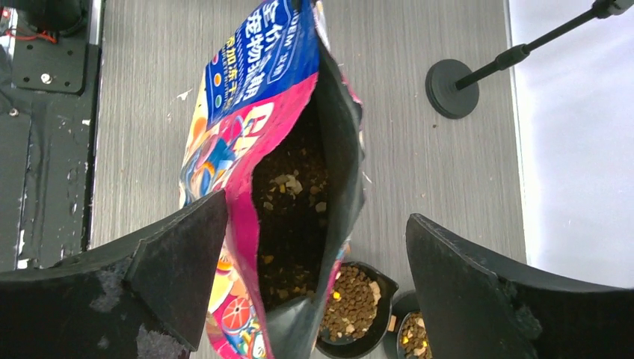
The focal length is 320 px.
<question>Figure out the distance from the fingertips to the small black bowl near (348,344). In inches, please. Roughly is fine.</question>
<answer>About 14 inches.</answer>
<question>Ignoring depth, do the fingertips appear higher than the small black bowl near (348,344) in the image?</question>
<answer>Yes.</answer>
